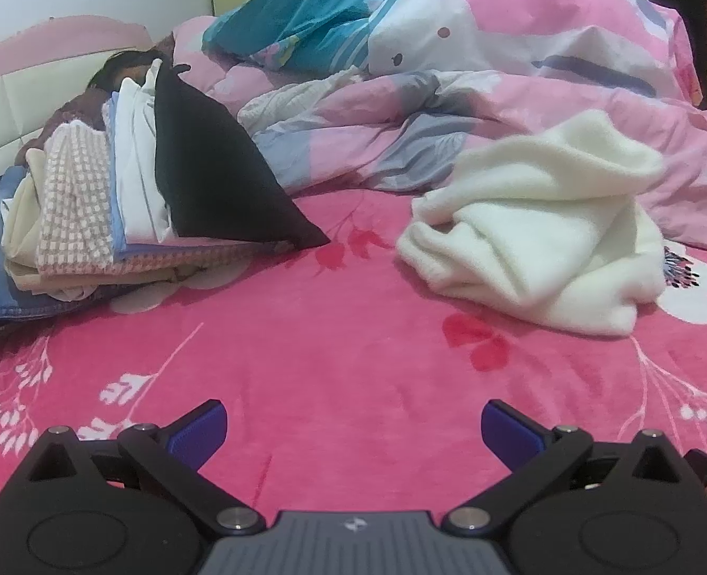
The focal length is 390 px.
[request] What is the depth value of the point at (152, 298)?
[reply] Maybe 39.2 cm.
[request] Can you see whether the point at (326, 117) or the cream-white fleecy garment at (546, 236) is farther from the camera?
[reply] The point at (326, 117) is the more distant one.
[request] Find the distance between the pink floral bed cover at (330, 352) and the camera.
[reply] Roughly 30.3 cm from the viewpoint.
[request] At what distance from the camera does the point at (513, 271) appear?
[reply] Looks like 31.2 cm.
[request] depth from camera for the point at (64, 61)
[reply] It's about 79.8 cm away.
